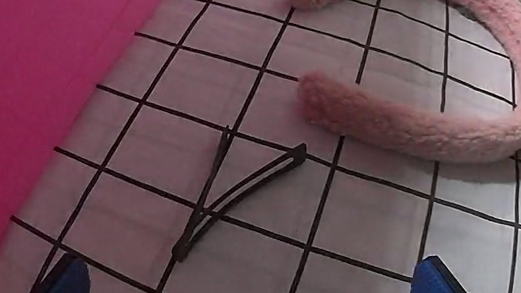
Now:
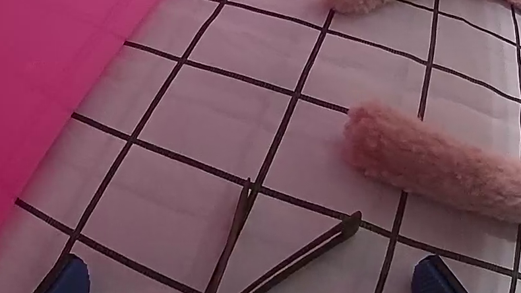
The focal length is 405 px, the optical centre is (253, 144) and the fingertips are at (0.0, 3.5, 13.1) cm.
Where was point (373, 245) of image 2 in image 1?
[317, 171]
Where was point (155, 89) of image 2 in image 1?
[159, 66]
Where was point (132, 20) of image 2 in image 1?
[140, 17]
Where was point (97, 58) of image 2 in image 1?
[113, 45]
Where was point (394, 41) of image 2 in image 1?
[340, 30]
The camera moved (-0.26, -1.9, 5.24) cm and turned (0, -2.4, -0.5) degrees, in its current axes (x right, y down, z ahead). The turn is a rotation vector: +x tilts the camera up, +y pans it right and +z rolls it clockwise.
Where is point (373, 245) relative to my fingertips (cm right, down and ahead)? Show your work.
In image 1: (317, 171)
Lens distortion: small
Corrected for the turn = (317, 171) rotated by (0, 2.4, 0.5) degrees = (334, 172)
Shift in y = 172 − 245 = -73 px
Pixels from centre = 172 − 144 = 28 px
Depth = (focal length × move down − pixels from centre × move ahead) / shift = (405 × (-1.9) − 28 × 5.24) / (-73) = (-769.5 − 146.72) / (-73) = -916.22 / (-73) = 12.6 cm
Right of the camera ≈ 3.9 cm
Down from the camera ≈ 3.3 cm
From the fingertips = (right, down, depth) − fingertips = (3.9, 3.3, 12.6) − (0.0, 3.5, 13.1) = (3.9, -0.2, -0.5) cm
Between the fingers? maybe
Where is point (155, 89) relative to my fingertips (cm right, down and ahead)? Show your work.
In image 1: (159, 66)
Lens distortion: small
Corrected for the turn = (159, 66) rotated by (0, 2.4, 0.5) degrees = (177, 66)
Shift in y = 66 − 89 = -23 px
Pixels from centre = 66 − 144 = -78 px
Depth = (focal length × move down − pixels from centre × move ahead) / shift = (405 × (-1.9) − (-78) × 5.24) / (-23) = (-769.5 − (-408.72)) / (-23) = -360.78 / (-23) = 15.7 cm
Right of the camera = (x − centre x) × depth / focal length = (155 − 253) × 15.7 / 405 = -3.8 cm
Down from the camera = (y − centre y) × depth / focal length = (89 − 144) × 15.7 / 405 = -2.1 cm
From the fingertips = (right, down, depth) − fingertips = (-3.8, -2.1, 15.7) − (0.0, 3.5, 13.1) = (-3.8, -5.6, 2.6) cm
Between the fingers? no
